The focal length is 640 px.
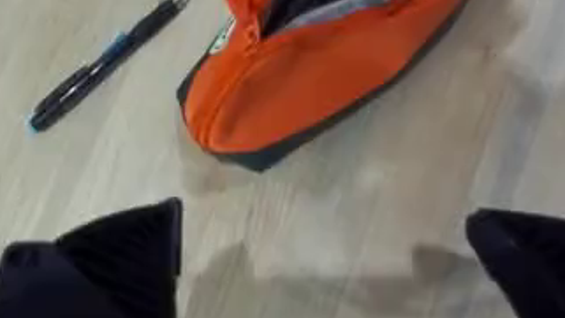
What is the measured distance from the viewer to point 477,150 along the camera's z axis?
39.7 centimetres

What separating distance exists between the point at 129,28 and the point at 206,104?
0.127m

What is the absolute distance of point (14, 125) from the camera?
422mm

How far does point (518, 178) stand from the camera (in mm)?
392

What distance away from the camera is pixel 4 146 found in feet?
1.373

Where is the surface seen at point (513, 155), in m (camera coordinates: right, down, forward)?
(0.130, -0.002, 0.395)

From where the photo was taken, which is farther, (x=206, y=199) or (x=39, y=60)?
(x=39, y=60)

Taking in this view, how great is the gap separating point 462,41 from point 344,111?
84mm

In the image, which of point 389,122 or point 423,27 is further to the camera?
point 389,122

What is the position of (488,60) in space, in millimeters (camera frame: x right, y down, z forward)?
(122, -59, 412)

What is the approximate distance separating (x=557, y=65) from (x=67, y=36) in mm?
313

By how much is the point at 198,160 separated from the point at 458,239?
0.526 ft

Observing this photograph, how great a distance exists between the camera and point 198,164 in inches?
15.98

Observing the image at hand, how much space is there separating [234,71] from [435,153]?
5.54 inches

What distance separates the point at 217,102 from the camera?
33.9 cm

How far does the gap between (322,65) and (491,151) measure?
12.2 centimetres

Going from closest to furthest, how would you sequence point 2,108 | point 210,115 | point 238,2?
point 238,2 → point 210,115 → point 2,108

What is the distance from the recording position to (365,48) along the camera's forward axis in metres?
0.346

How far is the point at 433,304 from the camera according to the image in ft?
1.230

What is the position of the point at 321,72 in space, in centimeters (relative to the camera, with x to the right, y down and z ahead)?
(1.9, -4.5, 34.4)

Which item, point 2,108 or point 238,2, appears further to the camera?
point 2,108

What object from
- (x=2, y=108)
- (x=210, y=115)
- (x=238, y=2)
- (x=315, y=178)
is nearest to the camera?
(x=238, y=2)

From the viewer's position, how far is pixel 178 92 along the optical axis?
413mm
